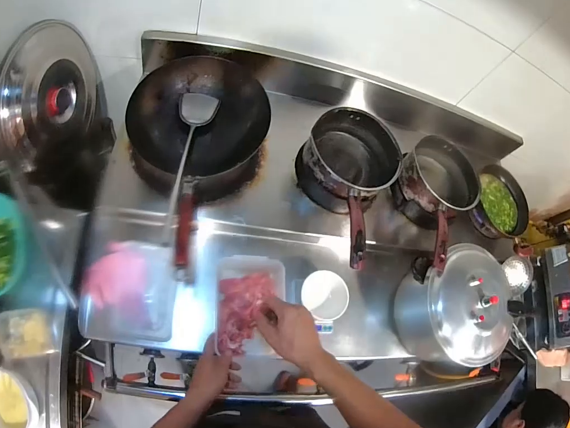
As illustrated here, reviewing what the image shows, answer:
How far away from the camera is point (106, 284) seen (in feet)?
2.242

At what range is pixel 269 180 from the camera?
2.806 ft

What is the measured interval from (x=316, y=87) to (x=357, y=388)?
79.9cm

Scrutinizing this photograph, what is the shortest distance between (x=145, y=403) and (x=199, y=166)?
3.379 ft

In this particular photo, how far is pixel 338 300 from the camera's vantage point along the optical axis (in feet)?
2.496

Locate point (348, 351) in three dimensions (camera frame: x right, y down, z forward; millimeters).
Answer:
(183, 404, 941)

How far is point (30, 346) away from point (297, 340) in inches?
23.24

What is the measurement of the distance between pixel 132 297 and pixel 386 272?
0.638 m

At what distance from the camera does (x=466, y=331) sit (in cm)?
67.0

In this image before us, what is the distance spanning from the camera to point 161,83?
0.753m

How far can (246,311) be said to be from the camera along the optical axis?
73.0 centimetres

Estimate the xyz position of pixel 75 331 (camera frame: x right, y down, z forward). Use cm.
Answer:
(-48.8, 25.4, 64.0)

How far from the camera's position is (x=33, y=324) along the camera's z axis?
1.867ft

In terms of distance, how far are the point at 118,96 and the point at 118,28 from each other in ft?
0.748

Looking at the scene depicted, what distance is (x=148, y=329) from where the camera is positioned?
26.77 inches

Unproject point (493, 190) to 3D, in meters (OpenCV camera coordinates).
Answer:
(0.687, -0.091, 0.983)

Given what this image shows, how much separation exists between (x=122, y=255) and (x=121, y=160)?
0.221m

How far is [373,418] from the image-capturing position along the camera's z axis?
0.398m
